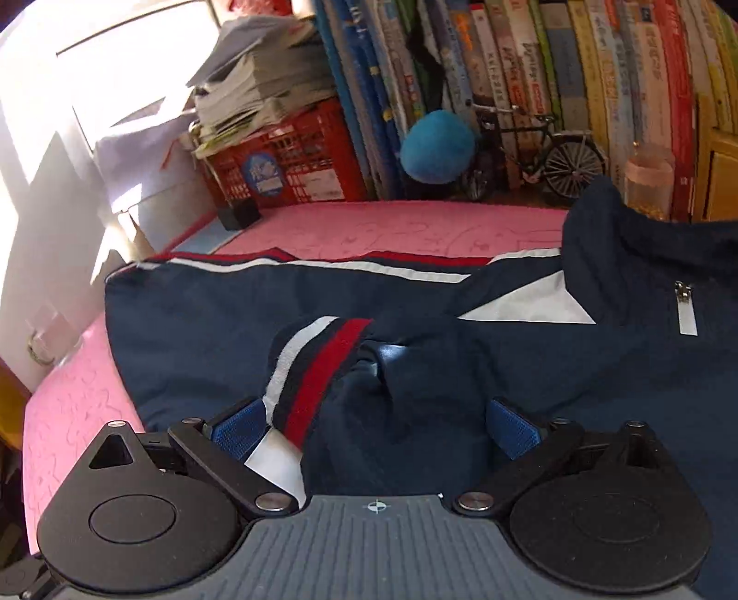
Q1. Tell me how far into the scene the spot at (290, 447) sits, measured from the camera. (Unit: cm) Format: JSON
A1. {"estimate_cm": 16.8}

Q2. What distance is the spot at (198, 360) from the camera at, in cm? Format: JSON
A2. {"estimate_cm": 25.0}

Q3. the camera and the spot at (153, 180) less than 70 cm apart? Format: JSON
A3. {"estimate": true}

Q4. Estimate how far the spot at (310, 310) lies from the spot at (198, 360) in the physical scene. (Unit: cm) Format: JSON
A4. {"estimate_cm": 10.3}

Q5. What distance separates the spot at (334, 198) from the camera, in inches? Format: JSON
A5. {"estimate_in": 17.0}

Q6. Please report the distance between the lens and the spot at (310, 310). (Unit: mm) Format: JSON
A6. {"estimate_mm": 245}

